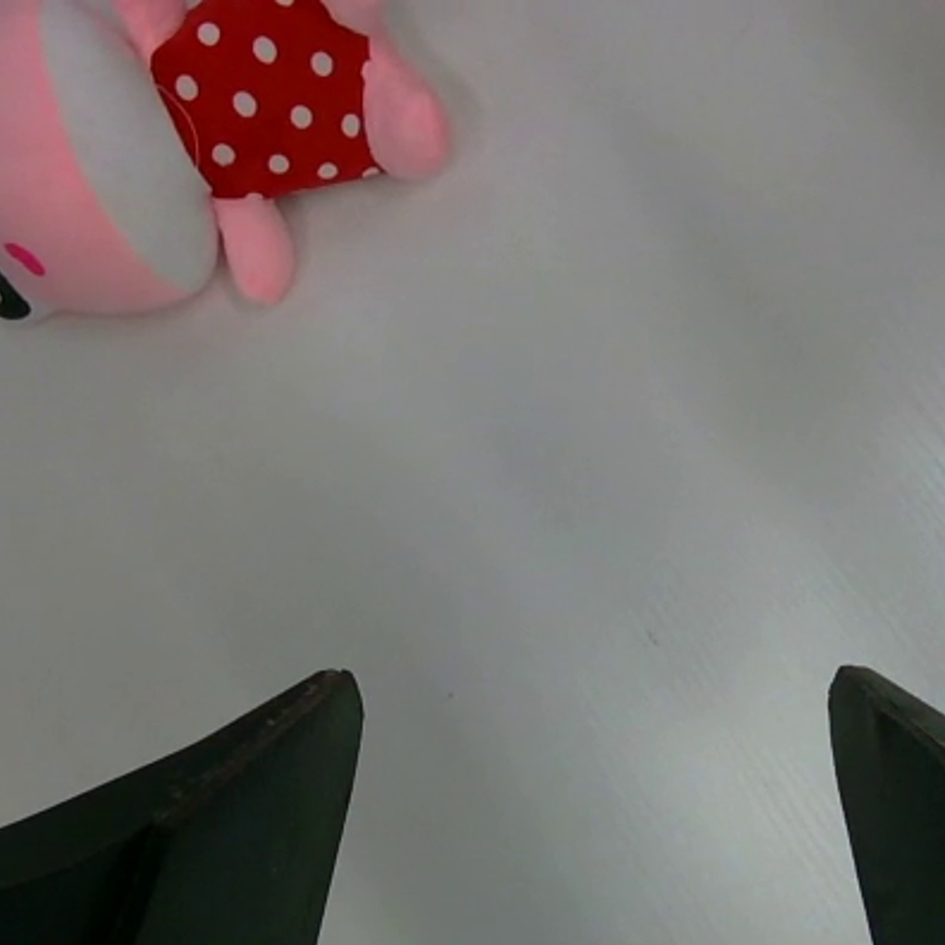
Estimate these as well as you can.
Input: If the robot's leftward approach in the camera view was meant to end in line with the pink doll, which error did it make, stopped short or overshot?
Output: stopped short
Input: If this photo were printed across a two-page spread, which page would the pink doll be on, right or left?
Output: left
